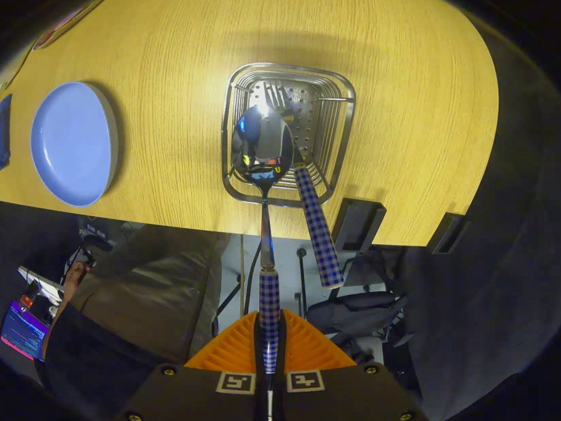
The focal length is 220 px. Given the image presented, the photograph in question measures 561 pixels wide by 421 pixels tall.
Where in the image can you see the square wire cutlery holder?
[304,112]

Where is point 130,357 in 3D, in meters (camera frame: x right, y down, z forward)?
(-0.201, 0.223, 0.182)

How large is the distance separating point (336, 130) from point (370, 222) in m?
0.143

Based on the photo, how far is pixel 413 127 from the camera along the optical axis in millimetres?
210

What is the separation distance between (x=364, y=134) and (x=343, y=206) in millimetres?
105

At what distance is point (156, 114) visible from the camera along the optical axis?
0.668ft

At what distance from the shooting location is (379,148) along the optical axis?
23.0 cm

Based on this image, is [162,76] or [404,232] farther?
[404,232]

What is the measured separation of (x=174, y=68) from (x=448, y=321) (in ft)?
3.565

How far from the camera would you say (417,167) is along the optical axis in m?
0.240

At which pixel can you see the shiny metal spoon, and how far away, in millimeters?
(262, 149), 143 millimeters

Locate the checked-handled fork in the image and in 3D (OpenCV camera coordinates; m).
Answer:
(318, 226), at (0.023, 0.011, 0.134)

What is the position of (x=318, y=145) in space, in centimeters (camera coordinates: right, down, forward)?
(4.1, -8.0, 22.7)

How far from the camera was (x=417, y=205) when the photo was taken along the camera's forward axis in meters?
0.273

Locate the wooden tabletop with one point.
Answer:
(171, 74)

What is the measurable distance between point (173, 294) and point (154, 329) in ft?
0.312

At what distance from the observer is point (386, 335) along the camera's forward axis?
2.763 ft

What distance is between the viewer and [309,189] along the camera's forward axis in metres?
0.147

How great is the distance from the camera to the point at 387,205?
10.78 inches

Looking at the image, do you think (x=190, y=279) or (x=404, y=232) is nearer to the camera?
(x=404, y=232)

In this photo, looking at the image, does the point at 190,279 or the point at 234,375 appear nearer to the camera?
the point at 234,375

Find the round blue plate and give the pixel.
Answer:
(74,144)
